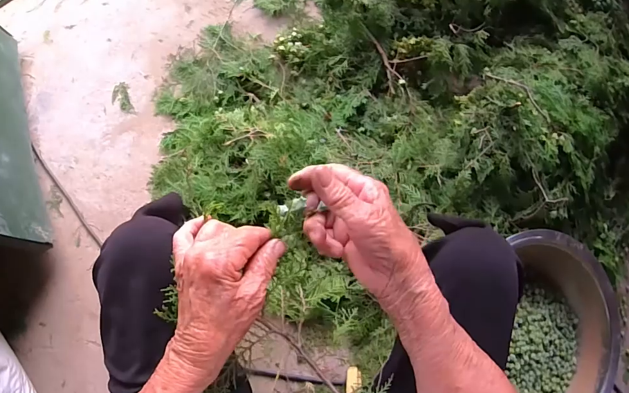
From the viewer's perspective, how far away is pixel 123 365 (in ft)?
1.06

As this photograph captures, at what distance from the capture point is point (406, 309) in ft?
1.00

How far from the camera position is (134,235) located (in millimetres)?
353

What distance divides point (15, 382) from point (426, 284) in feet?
2.79

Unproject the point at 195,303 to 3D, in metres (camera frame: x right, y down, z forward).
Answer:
(-0.085, 0.077, 0.269)

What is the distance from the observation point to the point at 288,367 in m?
0.74

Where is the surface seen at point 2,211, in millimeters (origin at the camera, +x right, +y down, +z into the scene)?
(-605, 8, 602)

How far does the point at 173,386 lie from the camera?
0.26 metres

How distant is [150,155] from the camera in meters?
0.86

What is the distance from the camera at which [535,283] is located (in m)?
0.74

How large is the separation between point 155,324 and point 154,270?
52 millimetres

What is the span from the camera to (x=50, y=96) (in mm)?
907

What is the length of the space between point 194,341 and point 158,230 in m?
0.14

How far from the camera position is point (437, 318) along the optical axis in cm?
29.3

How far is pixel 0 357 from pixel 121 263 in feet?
1.99

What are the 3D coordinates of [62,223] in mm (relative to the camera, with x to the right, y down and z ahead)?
(-592, 49, 802)

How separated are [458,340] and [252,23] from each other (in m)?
0.89
